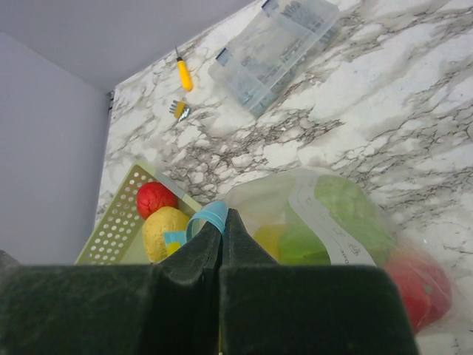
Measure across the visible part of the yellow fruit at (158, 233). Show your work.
True span ≈ 7.9 cm
Opposite edges: (146, 252), (176, 209)
Span in the image = sqrt((176 - 146)^2 + (252 - 209)^2) = 52 px
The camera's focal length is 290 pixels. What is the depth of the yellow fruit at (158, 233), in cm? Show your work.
Depth = focal length * true span / span in the image = 290 * 7.9 / 52 = 44.1 cm
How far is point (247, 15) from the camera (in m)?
0.58
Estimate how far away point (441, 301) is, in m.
0.28
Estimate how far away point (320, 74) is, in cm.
44.8
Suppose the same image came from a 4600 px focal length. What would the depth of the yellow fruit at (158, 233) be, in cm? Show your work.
Depth = focal length * true span / span in the image = 4600 * 7.9 / 52 = 698.8 cm
